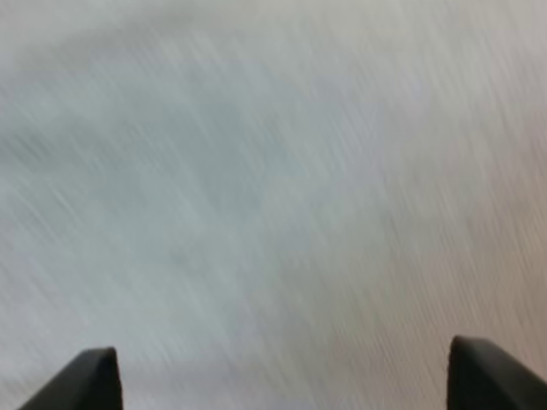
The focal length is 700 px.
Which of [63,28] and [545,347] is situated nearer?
[545,347]

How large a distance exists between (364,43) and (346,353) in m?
0.15

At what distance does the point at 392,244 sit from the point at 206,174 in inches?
3.79

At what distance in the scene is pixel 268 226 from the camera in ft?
1.12

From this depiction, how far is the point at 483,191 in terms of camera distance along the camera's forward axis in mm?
342

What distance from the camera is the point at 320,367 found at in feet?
1.06

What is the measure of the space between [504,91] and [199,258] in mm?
169

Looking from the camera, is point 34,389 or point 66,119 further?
point 66,119

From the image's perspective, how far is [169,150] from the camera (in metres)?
0.35

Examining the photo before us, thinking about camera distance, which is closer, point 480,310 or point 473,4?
point 480,310

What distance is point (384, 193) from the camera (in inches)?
13.50

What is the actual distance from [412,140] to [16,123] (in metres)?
0.20

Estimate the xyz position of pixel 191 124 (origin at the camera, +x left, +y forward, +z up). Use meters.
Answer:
(0.041, 0.353, 0.040)

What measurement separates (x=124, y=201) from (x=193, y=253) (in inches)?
1.72

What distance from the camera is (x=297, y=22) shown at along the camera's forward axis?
364 millimetres

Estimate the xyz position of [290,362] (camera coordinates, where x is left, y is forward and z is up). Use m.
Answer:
(-0.008, 0.325, -0.073)

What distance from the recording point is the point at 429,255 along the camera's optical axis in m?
0.34

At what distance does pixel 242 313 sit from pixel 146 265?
5.2cm

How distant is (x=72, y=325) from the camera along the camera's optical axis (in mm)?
332

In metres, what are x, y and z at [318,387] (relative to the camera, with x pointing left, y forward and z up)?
(-0.021, 0.322, -0.084)

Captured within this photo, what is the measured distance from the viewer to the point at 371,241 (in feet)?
1.11
